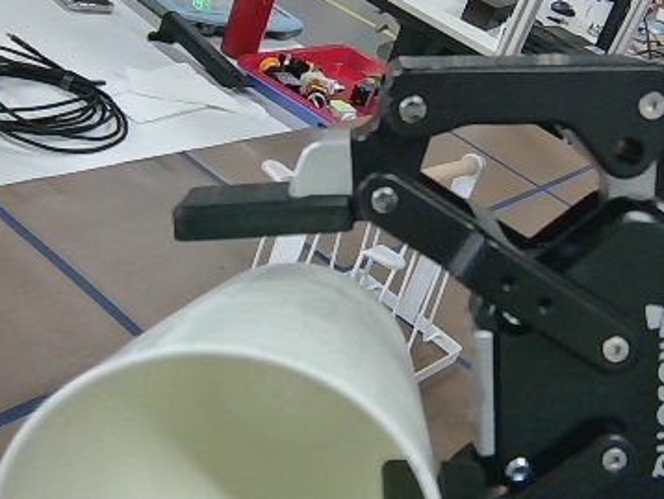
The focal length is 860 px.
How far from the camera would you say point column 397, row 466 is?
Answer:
15.6 cm
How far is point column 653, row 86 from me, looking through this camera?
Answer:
16.5 cm
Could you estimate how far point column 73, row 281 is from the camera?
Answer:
69.9 cm
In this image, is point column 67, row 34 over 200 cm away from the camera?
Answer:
No
